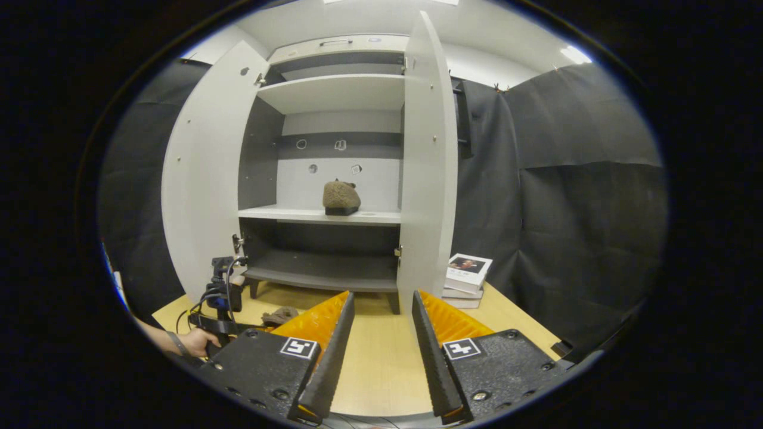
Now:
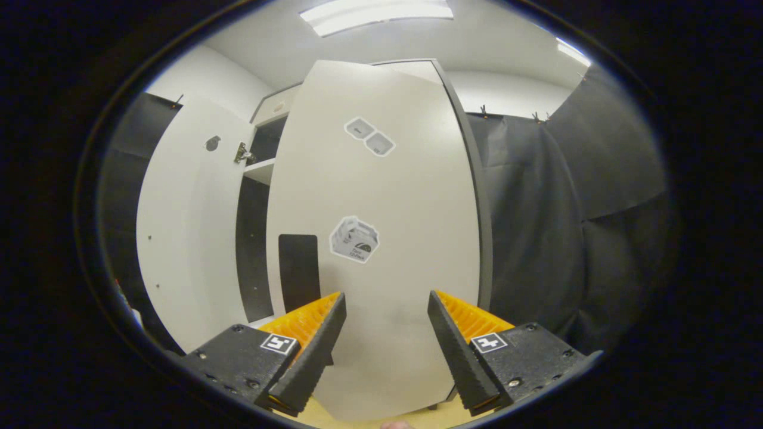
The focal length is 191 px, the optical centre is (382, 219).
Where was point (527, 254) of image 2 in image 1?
[466, 183]
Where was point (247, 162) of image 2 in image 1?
[261, 85]
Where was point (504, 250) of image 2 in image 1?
hidden
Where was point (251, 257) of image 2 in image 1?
[251, 153]
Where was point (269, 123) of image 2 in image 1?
[282, 62]
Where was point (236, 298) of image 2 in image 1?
[236, 181]
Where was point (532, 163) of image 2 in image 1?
[480, 117]
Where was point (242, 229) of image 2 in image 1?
[249, 130]
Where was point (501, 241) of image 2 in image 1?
hidden
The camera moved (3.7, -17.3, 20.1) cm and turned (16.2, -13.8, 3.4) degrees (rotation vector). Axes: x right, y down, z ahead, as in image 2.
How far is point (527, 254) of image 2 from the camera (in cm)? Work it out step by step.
Same point in image 1: (466, 183)
Lens distortion: too large to triangulate
Estimated depth ≈ 65.9 cm
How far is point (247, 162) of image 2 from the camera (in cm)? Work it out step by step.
Same point in image 1: (261, 85)
Lens distortion: too large to triangulate
Estimated depth ≈ 37.2 cm
